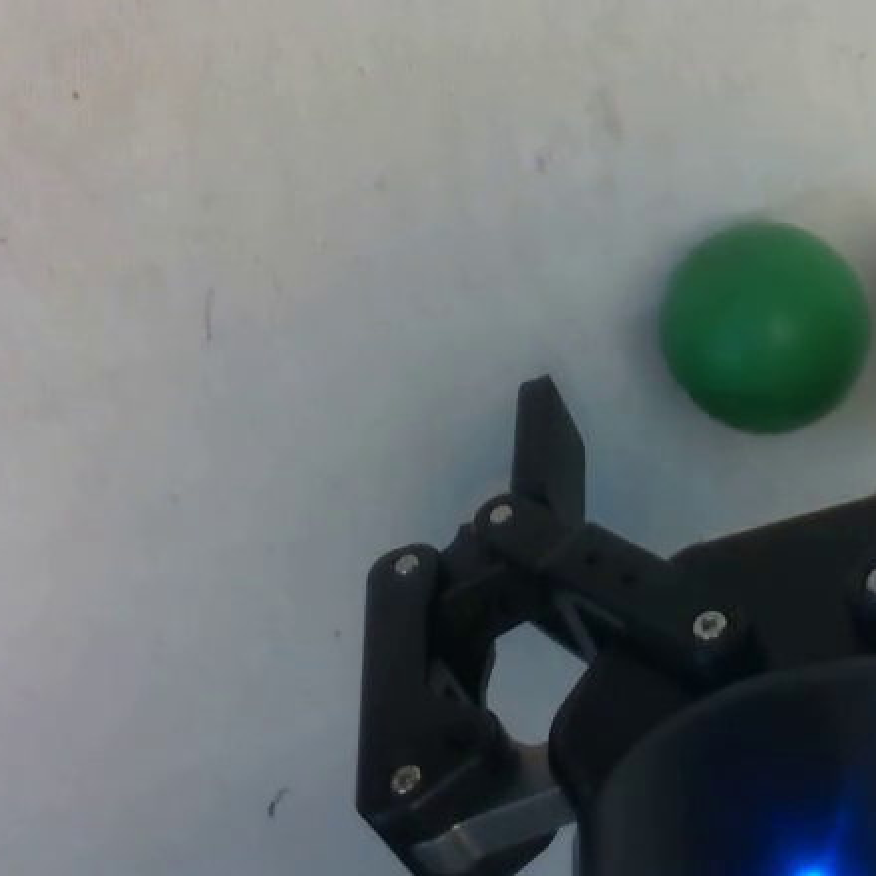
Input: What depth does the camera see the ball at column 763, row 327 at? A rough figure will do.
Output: From where the picture was taken, the ball at column 763, row 327 is about 0.24 m away.
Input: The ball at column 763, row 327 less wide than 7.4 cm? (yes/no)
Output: yes
